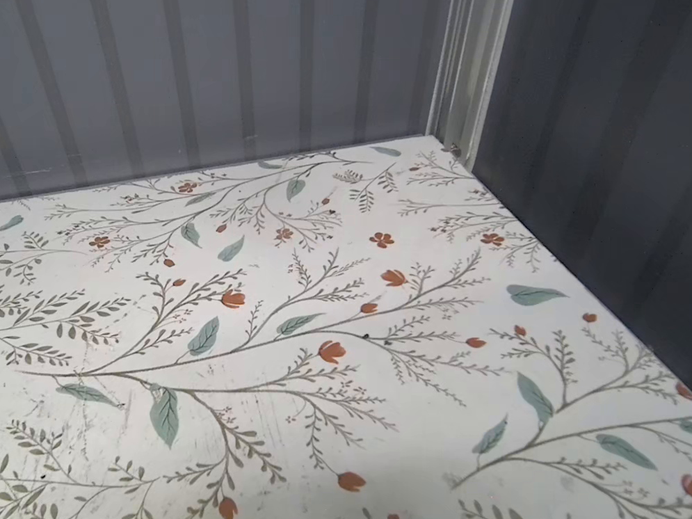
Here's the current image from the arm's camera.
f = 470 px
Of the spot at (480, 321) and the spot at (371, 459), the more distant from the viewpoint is the spot at (480, 321).
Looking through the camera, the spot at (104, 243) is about 0.333 m away.
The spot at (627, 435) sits 0.246 m from the camera.
